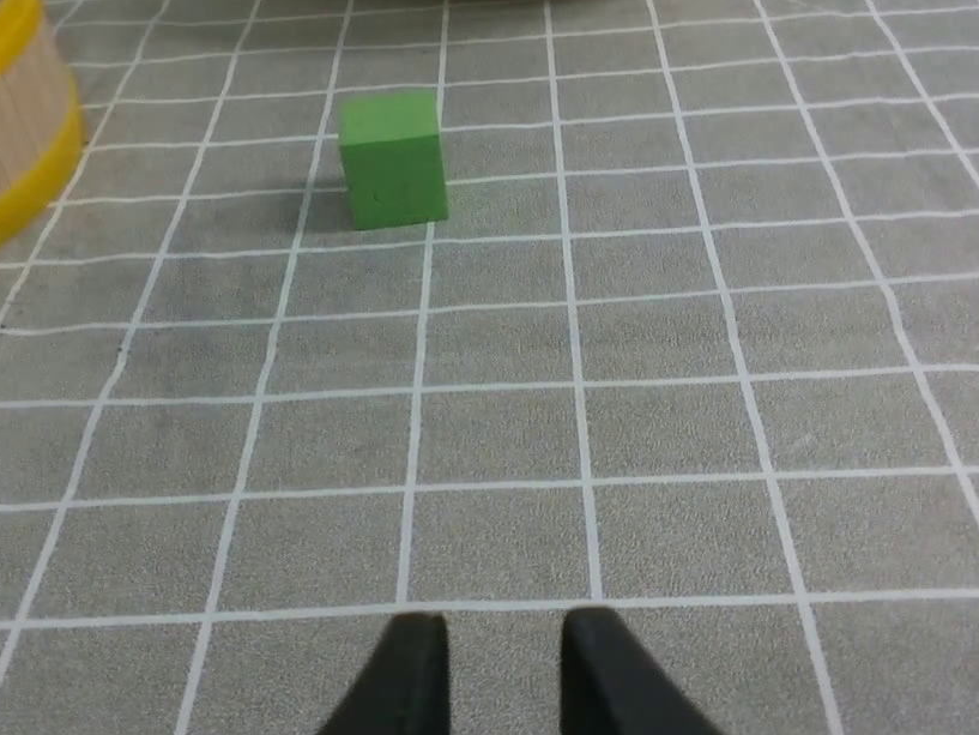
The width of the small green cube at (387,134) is 34 mm.
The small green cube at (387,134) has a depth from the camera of 371 mm.
